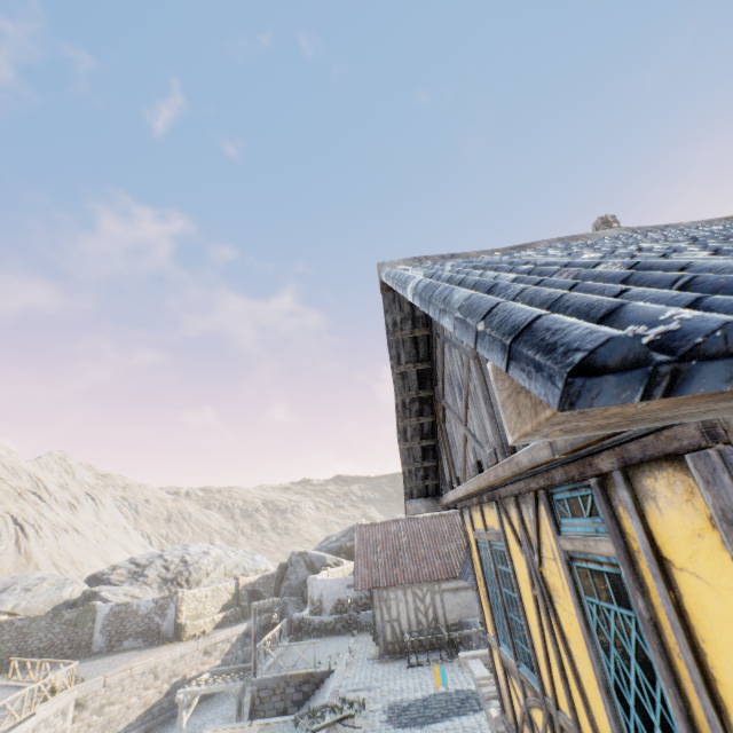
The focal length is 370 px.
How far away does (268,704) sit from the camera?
16.8m

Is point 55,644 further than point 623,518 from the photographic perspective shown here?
Yes

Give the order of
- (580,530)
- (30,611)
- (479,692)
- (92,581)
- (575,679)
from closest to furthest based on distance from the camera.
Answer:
(580,530), (575,679), (479,692), (30,611), (92,581)

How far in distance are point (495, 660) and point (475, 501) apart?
248 centimetres

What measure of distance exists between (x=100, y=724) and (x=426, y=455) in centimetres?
2652

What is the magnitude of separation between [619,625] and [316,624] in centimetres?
2669

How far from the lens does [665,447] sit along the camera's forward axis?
157 centimetres

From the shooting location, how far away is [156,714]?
859 inches

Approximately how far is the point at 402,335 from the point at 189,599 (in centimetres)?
3339

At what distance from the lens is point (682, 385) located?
65 centimetres

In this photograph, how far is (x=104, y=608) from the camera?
2733cm

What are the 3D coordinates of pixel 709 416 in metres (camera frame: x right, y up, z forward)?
(0.91, -0.13, 0.97)

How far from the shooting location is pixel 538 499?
3053 millimetres

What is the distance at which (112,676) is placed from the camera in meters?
20.5

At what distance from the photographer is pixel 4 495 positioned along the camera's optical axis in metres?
58.4

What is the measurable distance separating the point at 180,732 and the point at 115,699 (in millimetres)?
6659

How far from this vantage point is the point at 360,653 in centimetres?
1872

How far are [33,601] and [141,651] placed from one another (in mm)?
11605

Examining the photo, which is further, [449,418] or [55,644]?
[55,644]

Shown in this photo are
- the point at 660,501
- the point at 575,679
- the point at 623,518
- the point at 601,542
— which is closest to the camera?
the point at 660,501

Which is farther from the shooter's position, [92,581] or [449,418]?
[92,581]

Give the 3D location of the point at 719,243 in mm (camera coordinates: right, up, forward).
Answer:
(1994, 695, 2068)

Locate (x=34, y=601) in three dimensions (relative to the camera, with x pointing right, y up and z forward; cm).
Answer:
(-2632, -1868, 2909)
